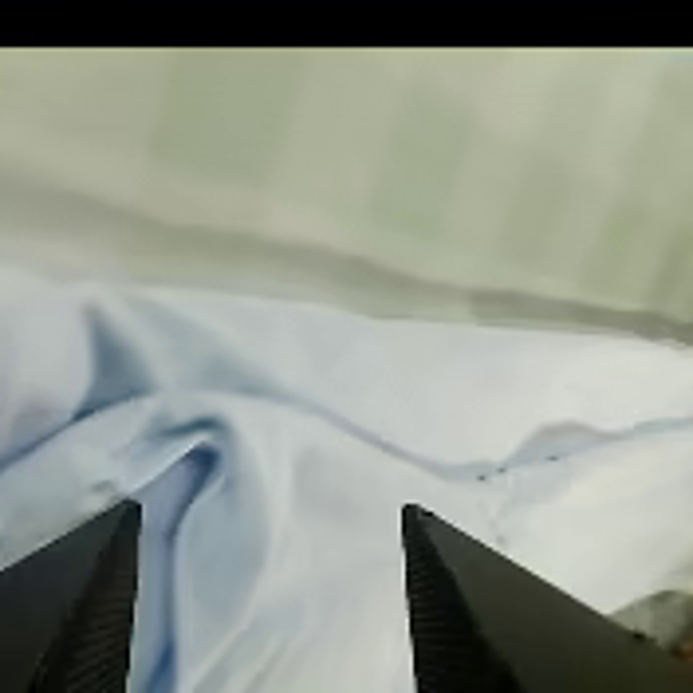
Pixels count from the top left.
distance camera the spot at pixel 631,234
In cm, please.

39.7cm

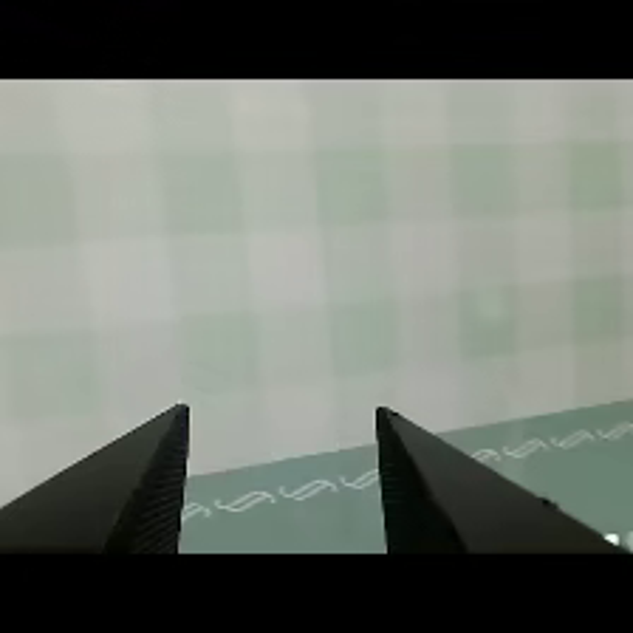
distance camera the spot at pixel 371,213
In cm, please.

35.2cm

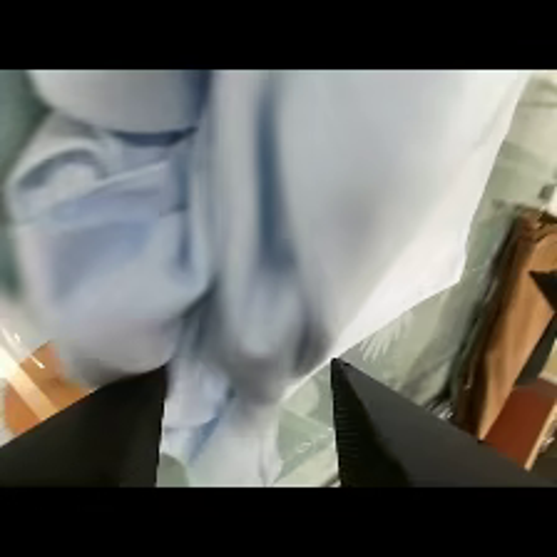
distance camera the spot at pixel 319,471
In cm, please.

46.7cm

